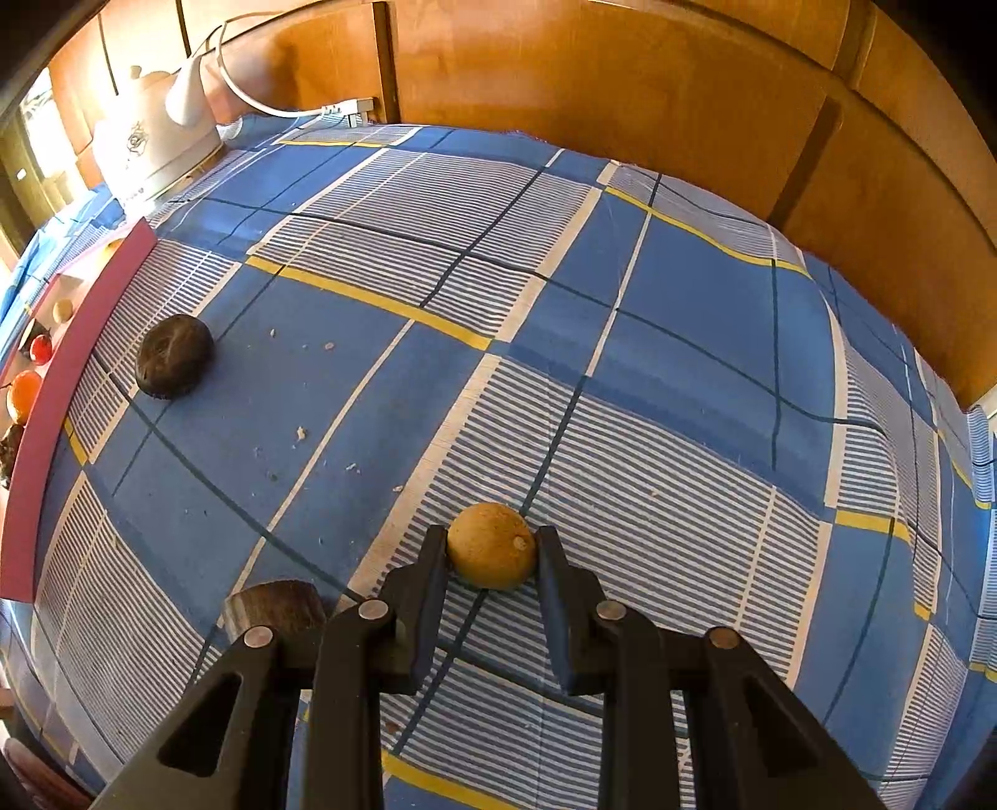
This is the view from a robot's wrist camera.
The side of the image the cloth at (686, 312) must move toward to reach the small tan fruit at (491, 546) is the left.
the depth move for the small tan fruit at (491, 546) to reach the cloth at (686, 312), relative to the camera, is farther
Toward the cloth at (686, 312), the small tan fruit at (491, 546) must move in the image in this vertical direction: up.
